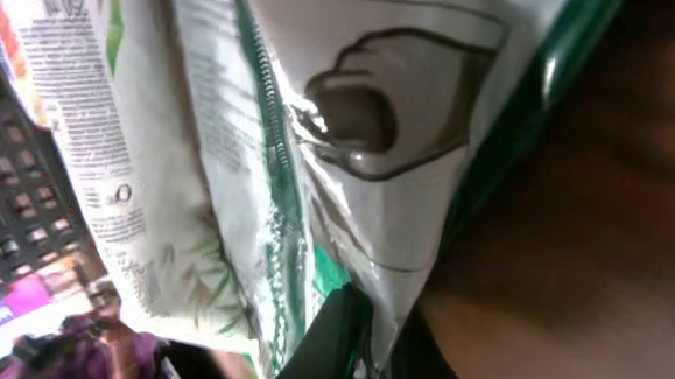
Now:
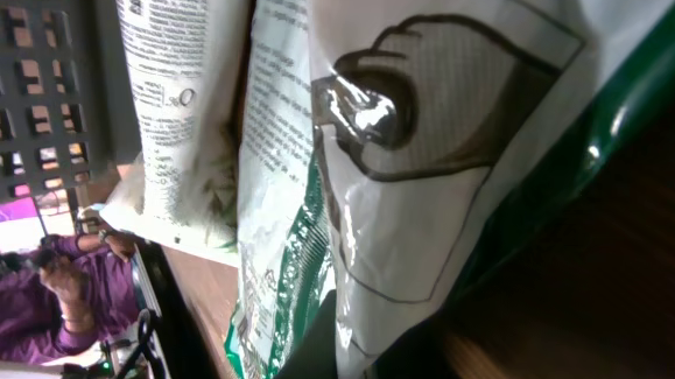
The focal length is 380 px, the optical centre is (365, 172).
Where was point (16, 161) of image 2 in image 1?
[13, 247]
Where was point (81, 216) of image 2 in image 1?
[93, 290]
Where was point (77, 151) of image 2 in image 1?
[63, 224]
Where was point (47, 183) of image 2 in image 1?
[43, 258]
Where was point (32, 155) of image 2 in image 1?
[24, 238]
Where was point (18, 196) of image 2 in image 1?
[21, 274]
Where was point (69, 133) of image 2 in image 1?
[52, 212]
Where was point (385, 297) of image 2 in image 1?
moved
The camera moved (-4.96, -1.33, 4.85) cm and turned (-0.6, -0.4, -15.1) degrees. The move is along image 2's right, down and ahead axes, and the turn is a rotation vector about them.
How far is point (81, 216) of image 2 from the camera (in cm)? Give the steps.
Same point in image 1: (93, 290)
Lens distortion: small
Corrected for the turn = (93, 290) rotated by (0.6, 0.4, 15.1) degrees = (77, 211)
Shift in y = 211 - 216 = -5 px, too small to triangulate
Depth ≈ 182.1 cm
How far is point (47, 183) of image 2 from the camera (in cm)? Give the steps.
Same point in image 1: (43, 258)
Lens distortion: small
Corrected for the turn = (43, 258) rotated by (0.6, 0.4, 15.1) degrees = (37, 168)
Shift in y = 168 - 183 = -15 px
Pixels from centre = 168 - 172 = -4 px
Depth = (focal length * move down - pixels from centre * move ahead) / shift = (380 * (-1.33) - (-4) * 4.85) / (-15) = (-505.4 - (-19.4)) / (-15) = -486 / (-15) = 32.4 cm
